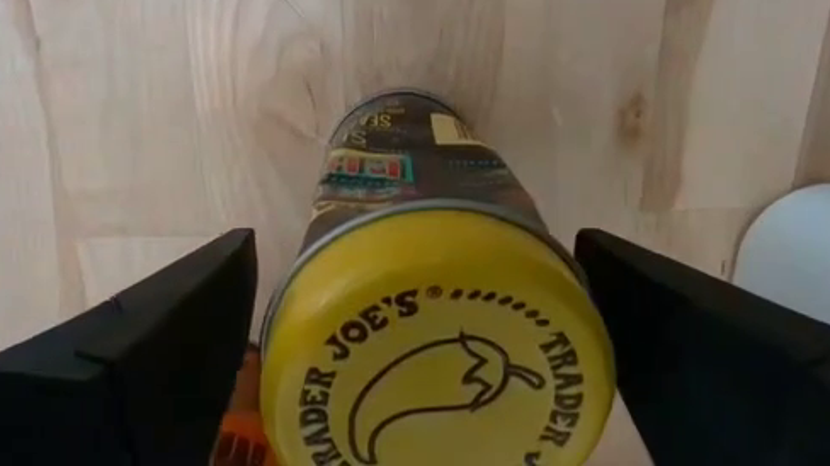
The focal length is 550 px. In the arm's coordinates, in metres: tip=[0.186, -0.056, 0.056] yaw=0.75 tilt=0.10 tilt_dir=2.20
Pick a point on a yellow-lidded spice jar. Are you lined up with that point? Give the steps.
Yellow-lidded spice jar: at (436, 332)
Going straight down, the gripper lands at: (414, 261)
Offset right in the picture ≈ -0.002 m
Offset up in the picture ≈ 0.008 m (measured parallel to the ground, though from here the point appears below the landing spot)
Picture right, in the arm's axes = (cos(yaw), sin(yaw)) = (cos(0.75), sin(0.75)) = (0.732, 0.682)
Picture up, in the arm's axes = (-sin(yaw), cos(yaw)) = (-0.682, 0.732)
Move = offset right * picture right + offset up * picture up = -0.002 * (0.732, 0.682) + 0.008 * (-0.682, 0.732) = (-0.007, 0.004) m
Target = tip + move = (0.186, -0.056) + (-0.007, 0.004) = (0.179, -0.052) m
Length of the move = sqrt((-0.007)^2 + 0.004^2) = 0.008 m
Lined up (within 0.02 m)? 0.008 < 0.02, so yes
